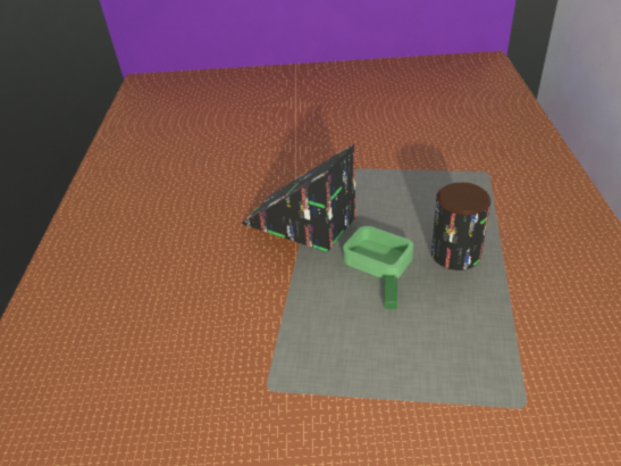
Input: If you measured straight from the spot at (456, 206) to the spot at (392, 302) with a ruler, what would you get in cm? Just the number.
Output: 16
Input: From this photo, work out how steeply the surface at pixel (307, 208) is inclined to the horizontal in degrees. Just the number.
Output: 90
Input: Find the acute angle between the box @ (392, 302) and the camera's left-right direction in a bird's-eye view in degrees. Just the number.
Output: 84
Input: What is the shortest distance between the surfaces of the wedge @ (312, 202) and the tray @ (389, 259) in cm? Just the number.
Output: 3
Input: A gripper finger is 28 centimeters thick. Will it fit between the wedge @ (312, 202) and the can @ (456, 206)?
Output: no
